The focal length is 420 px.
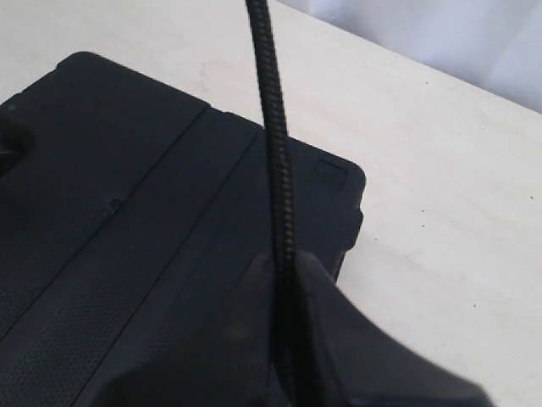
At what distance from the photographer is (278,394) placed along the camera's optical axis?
16.0cm

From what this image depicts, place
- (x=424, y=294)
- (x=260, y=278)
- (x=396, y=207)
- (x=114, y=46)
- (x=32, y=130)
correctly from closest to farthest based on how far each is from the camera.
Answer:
(x=260, y=278)
(x=32, y=130)
(x=424, y=294)
(x=396, y=207)
(x=114, y=46)

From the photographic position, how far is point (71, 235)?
19.3cm

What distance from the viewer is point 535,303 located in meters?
0.28

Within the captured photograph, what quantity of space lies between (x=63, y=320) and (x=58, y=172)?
8.0 cm

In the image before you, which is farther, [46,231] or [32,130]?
[32,130]

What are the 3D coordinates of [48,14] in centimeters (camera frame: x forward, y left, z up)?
(39.4, 20.7, 16.1)

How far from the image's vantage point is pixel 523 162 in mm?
376

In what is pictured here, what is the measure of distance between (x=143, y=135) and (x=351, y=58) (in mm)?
271

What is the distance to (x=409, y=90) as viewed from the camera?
0.42 m

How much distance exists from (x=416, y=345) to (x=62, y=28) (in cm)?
39.0

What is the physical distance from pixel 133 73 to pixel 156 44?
0.438 feet

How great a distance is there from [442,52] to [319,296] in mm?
423

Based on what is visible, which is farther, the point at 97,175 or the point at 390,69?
the point at 390,69

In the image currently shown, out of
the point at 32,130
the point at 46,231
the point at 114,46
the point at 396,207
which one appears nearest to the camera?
the point at 46,231

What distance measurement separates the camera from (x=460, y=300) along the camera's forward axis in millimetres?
276

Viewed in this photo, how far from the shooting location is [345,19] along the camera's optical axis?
465mm

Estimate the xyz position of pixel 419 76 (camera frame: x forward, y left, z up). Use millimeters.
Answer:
(434, -154, 114)

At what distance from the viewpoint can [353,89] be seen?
0.40 metres

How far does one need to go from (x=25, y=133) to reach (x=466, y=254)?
29.3 centimetres

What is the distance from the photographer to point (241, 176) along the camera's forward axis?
0.766ft

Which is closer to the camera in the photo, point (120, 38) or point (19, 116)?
point (19, 116)

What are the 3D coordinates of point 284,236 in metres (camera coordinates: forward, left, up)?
(0.109, -0.004, -0.013)
